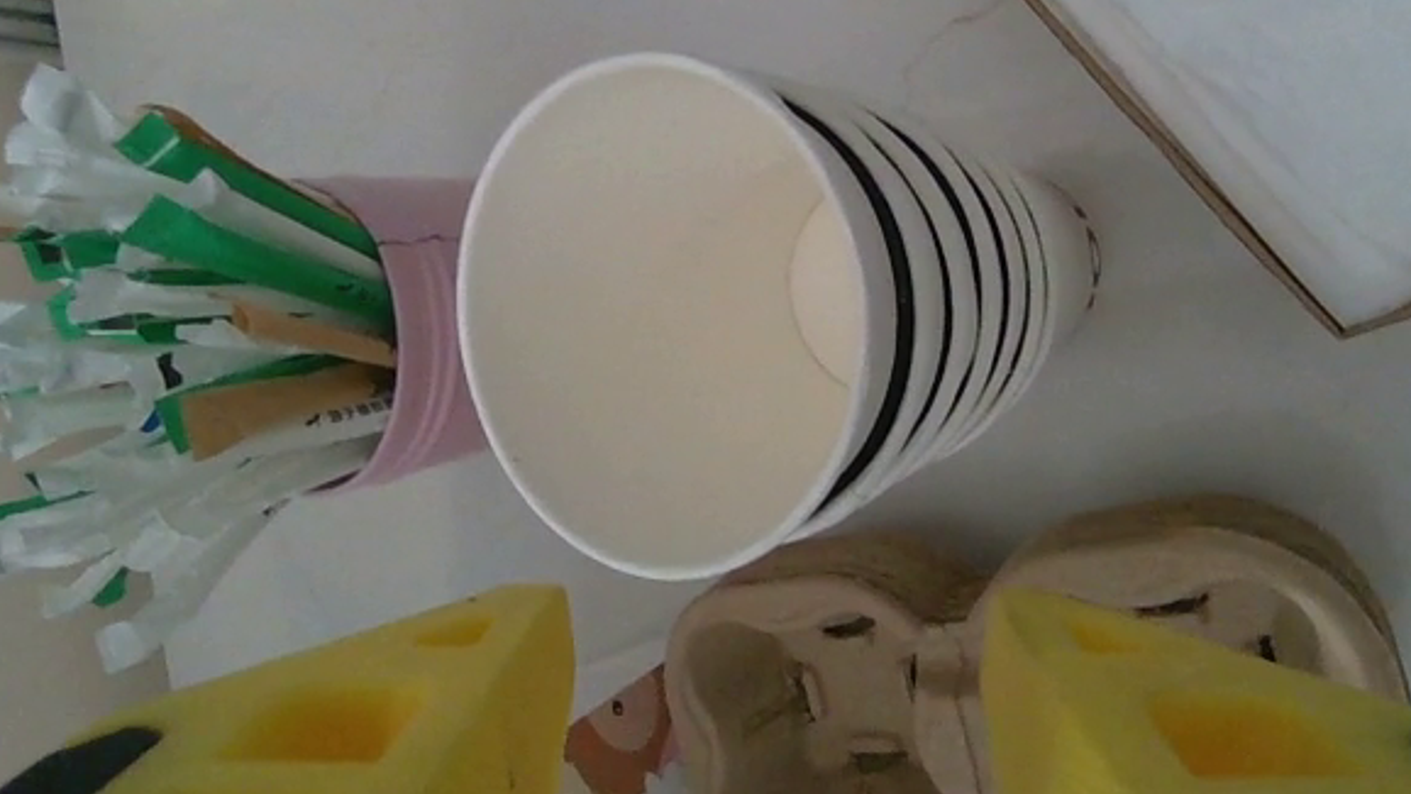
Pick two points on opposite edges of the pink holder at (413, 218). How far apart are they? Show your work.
True size ≈ 9.4 cm
Edge pixels: (390, 179), (411, 471)
Size in the image = √((411 − 390)² + (471 − 179)²) = 293 px
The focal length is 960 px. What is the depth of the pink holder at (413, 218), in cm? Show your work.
Depth = focal length × true size ÷ size in the image = 960 × 9.4 ÷ 293 = 30.8 cm
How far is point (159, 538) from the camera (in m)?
0.227
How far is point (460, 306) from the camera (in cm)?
18.3
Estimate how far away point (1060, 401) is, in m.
0.336
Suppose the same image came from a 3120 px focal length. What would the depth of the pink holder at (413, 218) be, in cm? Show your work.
Depth = focal length × true size ÷ size in the image = 3120 × 9.4 ÷ 293 = 100.1 cm
